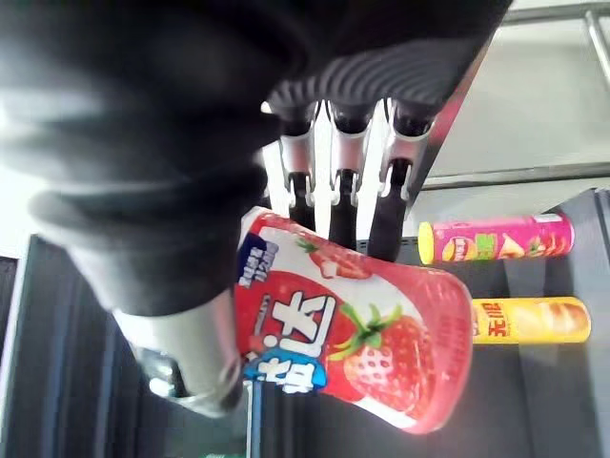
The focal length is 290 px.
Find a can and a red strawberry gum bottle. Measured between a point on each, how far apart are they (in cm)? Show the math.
Can: pixel (537, 236), depth ~ 44.8 cm
Red strawberry gum bottle: pixel (372, 333), depth ~ 9.4 cm
Difference across the image ~ 34.9 cm
Depth difference = 44.8 - 9.4 = 35.4 cm
Total distance = sqrt(difference across the image**2 + depth difference**2) = sqrt(34.9**2 + 35.4**2) = 49.7 cm
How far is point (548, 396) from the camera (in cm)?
50.2
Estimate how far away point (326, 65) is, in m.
0.062
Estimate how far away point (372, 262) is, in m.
0.107
